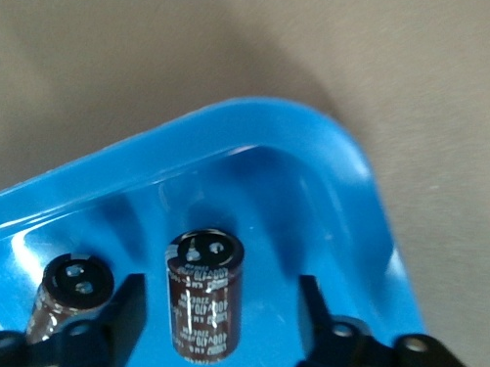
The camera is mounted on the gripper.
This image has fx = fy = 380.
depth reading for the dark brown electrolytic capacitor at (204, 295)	13 cm
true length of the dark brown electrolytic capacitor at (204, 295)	5 cm
